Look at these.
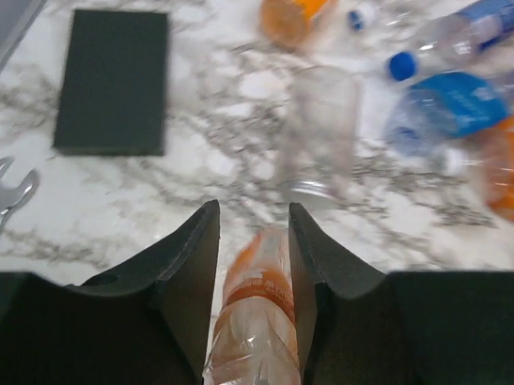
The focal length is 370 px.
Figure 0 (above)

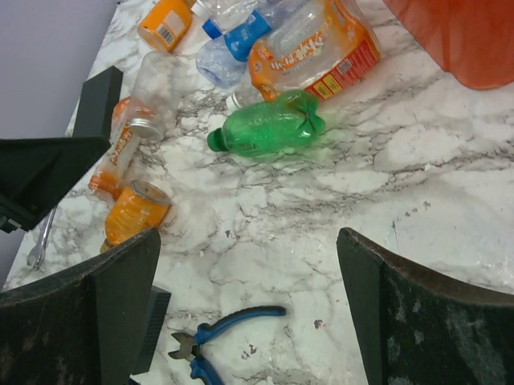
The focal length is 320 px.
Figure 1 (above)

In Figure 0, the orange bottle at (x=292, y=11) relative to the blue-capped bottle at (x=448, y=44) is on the left.
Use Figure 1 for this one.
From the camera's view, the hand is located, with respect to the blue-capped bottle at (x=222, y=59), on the right.
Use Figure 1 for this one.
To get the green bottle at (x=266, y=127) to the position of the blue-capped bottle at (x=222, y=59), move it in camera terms 0.06 metres to the left, 0.12 metres up and 0.10 metres forward.
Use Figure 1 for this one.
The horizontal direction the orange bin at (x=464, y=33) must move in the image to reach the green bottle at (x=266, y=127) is left.
